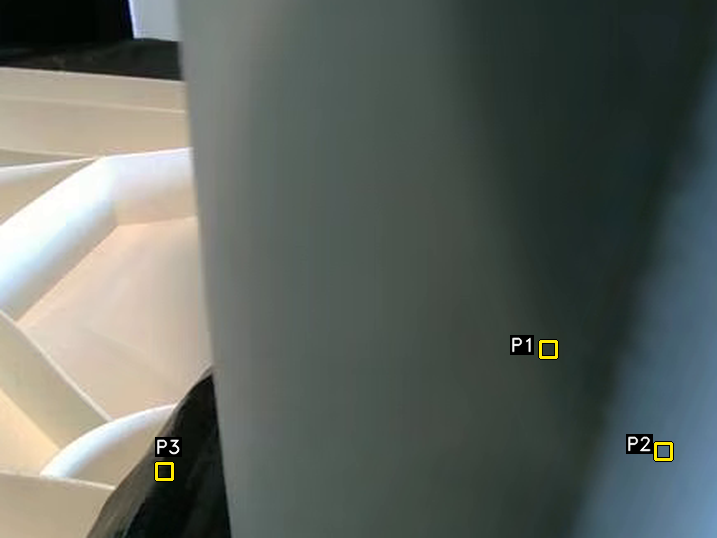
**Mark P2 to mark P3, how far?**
45 mm

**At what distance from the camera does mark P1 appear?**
46 mm

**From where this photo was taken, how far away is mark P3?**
64 mm

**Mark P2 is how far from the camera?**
50 mm

